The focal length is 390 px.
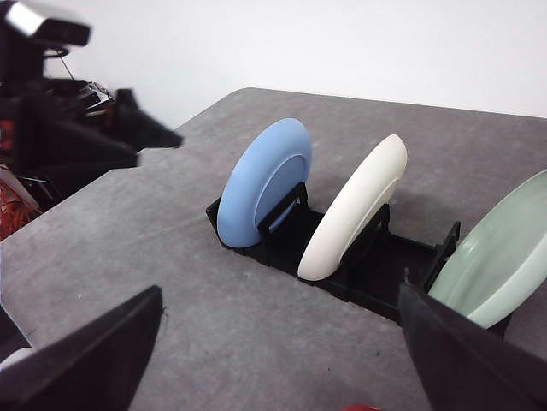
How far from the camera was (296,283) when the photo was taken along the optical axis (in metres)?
0.519

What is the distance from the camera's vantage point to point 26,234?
2.600 feet

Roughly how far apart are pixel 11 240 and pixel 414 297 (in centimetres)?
89.7

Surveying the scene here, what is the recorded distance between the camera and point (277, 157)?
47.2cm

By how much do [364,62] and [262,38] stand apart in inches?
11.28

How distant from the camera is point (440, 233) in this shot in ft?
1.718

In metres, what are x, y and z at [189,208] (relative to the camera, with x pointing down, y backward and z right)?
(0.007, -0.719, -0.170)

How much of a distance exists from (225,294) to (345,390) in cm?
20.9

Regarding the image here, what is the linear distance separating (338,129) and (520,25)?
1.129ft

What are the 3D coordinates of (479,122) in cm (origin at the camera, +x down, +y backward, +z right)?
(-14.5, -69.3, 35.5)

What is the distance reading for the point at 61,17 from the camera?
0.311 m

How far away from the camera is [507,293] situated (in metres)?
0.281

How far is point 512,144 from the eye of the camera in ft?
2.045

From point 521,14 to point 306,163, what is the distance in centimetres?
40.4

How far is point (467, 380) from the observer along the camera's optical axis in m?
0.086

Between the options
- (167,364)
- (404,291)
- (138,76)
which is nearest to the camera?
(404,291)

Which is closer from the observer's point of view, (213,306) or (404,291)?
(404,291)

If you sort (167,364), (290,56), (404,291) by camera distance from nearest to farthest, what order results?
(404,291) → (167,364) → (290,56)

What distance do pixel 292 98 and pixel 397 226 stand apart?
0.537 meters

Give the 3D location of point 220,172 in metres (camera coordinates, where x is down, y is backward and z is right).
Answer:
(-0.065, -0.791, -0.125)

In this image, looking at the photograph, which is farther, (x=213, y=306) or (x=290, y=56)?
(x=290, y=56)

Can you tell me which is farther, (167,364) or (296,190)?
(296,190)

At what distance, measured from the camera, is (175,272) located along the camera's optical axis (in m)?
0.595
